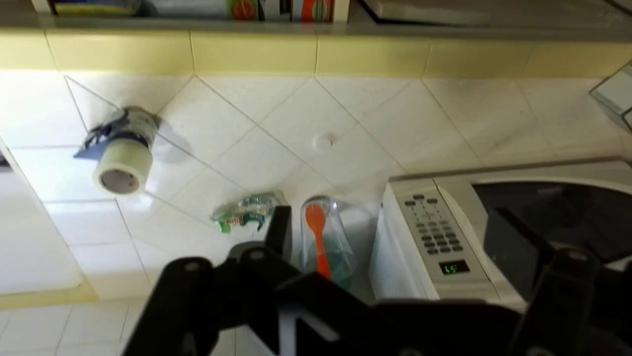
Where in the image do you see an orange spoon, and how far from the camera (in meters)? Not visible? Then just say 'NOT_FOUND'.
(x=319, y=240), 0.61 metres
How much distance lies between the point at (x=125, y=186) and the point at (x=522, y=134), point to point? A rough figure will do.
Roughly 0.62 metres.
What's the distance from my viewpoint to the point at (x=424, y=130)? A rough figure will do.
Roughly 0.59 metres.
